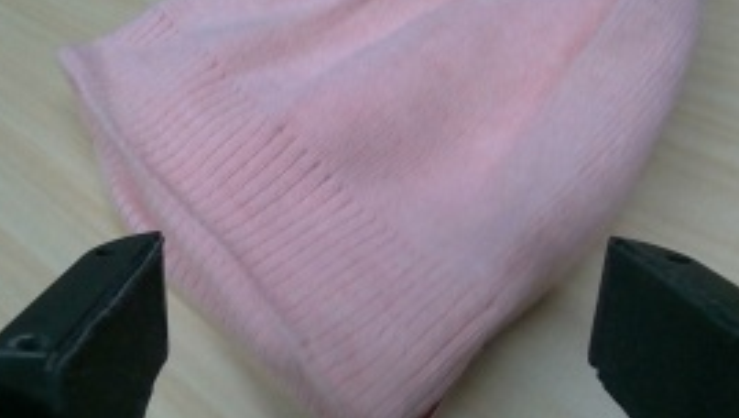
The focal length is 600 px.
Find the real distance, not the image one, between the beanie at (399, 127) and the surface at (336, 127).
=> Roughly 1.9 cm
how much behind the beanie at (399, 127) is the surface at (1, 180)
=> Roughly 3.9 cm
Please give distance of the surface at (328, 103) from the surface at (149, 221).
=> Roughly 7.0 cm
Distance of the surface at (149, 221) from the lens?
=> Roughly 19.0 cm
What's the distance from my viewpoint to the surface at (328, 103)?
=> Roughly 18.8 cm
